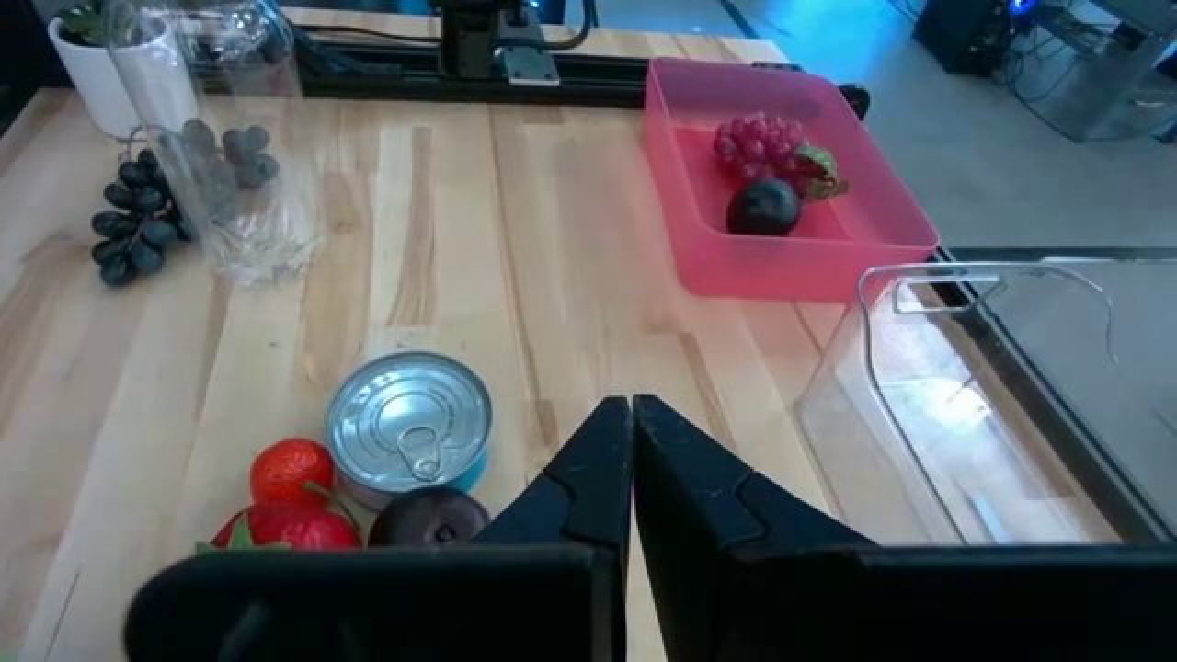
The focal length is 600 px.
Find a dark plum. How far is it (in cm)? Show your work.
Position in the image: (764, 205)
Edge pixels: (731, 206), (799, 206)
Apparent size = 799 - 731 = 68 px
Real size ≈ 5.1 cm
Distance = focal length * real size / apparent size = 600 * 5.1 / 68 = 45.0 cm
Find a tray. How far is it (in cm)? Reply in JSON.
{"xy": [791, 249], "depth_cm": 41.5}
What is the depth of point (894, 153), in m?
2.381
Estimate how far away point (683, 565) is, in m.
0.072
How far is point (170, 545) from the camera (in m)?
0.285
